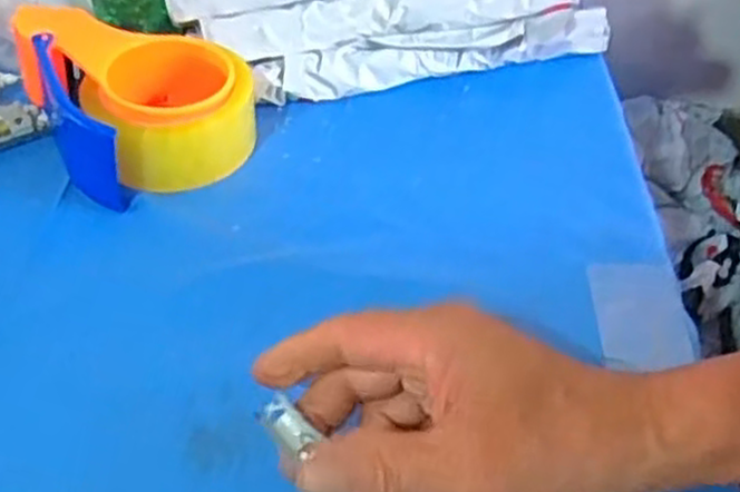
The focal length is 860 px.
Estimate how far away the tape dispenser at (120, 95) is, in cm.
54.3
